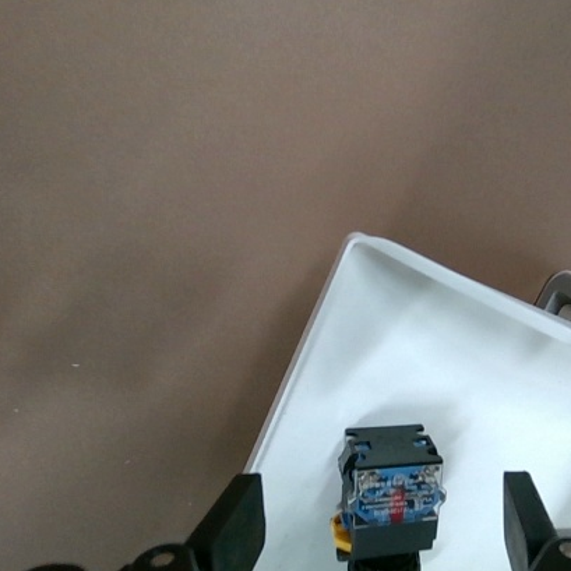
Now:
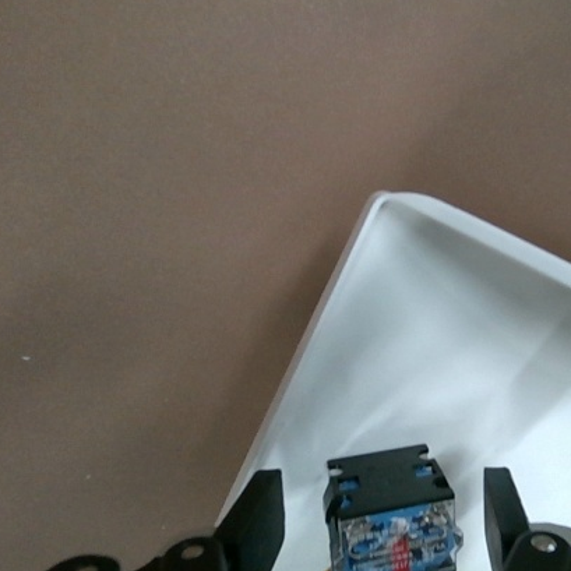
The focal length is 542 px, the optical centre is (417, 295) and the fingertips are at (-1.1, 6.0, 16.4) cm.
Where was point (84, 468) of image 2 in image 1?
[124, 454]
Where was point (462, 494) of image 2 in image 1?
[448, 462]
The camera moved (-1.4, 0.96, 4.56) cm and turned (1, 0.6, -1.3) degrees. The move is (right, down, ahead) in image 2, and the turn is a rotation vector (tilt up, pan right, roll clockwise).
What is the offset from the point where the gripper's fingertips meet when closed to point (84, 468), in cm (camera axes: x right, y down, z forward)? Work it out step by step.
Match in image 1: (124, 454)
Lens distortion: small
Corrected for the turn = (124, 454) rotated by (-1, -0.6, 1.3) degrees = (111, 458)
Disparity in x = 111 − 84 = 27 px
Pixels from centre = 111 − 417 = -306 px
Depth = (focal length × move right − pixels from centre × move ahead) / disparity = (542 × (-1.4) − (-306) × 4.56) / 27 = (-758.8 − (-1395.36)) / 27 = 636.56 / 27 = 23.6 cm
Right of the camera ≈ -14.7 cm
Down from the camera ≈ 7.7 cm
Offset = (right, down, depth) − fingertips = (-14.7, 7.7, 23.6) − (-1.1, 6.0, 16.4) = (-13.6, 1.7, 7.2) cm
Is that point where the fingertips would close? no
